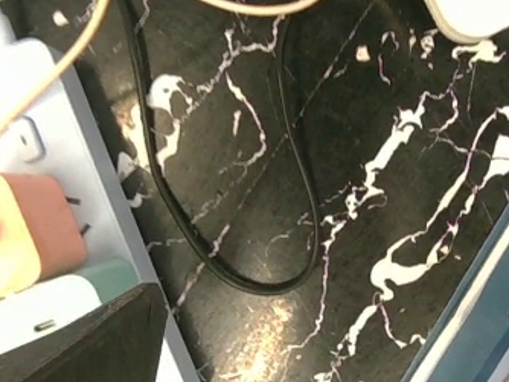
To bring the pink adapter seen at (3, 248) and the gripper together by moving only the gripper, which way should it go in the camera view: right or left?
Options: right | left
Answer: left
After mirroring the image top-to-bottom, on which side of the gripper, right or left, would the power strip seen at (26, 131) sit?
Options: left | right
Answer: left
Suppose the image is cut in two down the middle and only the left piece is saved. Is the power strip seen at (26, 131) in the saved piece?
Options: no | yes
Answer: yes
Would panning the wrist camera slightly right bring the pink adapter seen at (3, 248) nearer the image centre?
Options: yes | no
Answer: no
